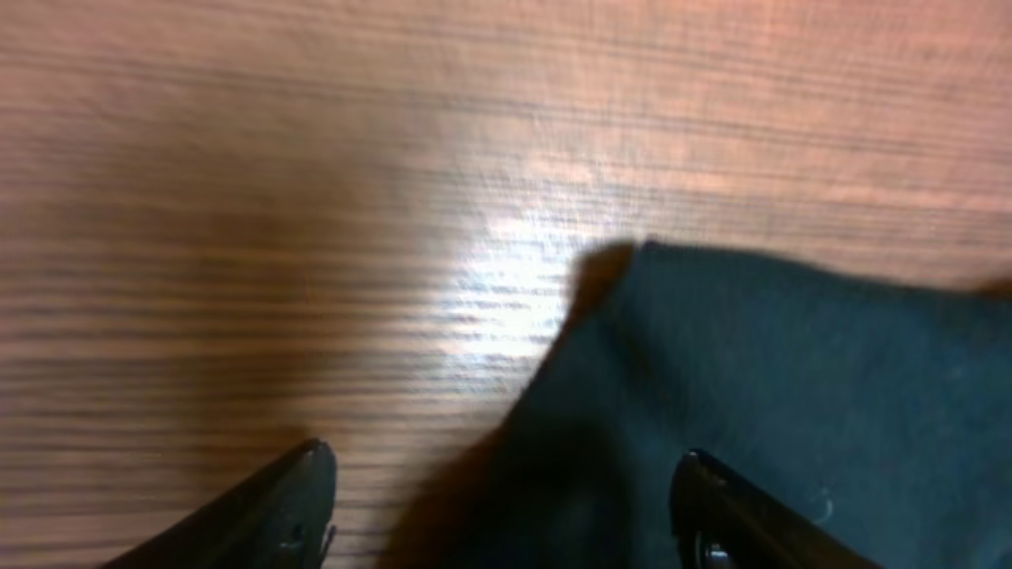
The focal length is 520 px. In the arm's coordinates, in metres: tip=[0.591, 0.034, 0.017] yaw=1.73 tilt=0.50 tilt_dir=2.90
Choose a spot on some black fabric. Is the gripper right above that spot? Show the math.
Black fabric: pixel (827, 376)
Where the gripper would land: (484, 437)
Offset right in the picture ~ 0.088 m
Offset up in the picture ~ 0.011 m
Picture right, in the arm's axes = (cos(yaw), sin(yaw)) = (cos(1.73), sin(1.73)) = (-0.159, 0.987)
Picture up, in the arm's axes = (-sin(yaw), cos(yaw)) = (-0.987, -0.159)
Move = offset right * picture right + offset up * picture up = 0.088 * (-0.159, 0.987) + 0.011 * (-0.987, -0.159) = (-0.025, 0.085) m
Goal = tip + move = (0.591, 0.034) + (-0.025, 0.085) = (0.566, 0.119) m
Length of the move = sqrt((-0.025)**2 + 0.085**2) = 0.089 m
Lined up (within 0.02 m)? 0.089 >= 0.02, so no
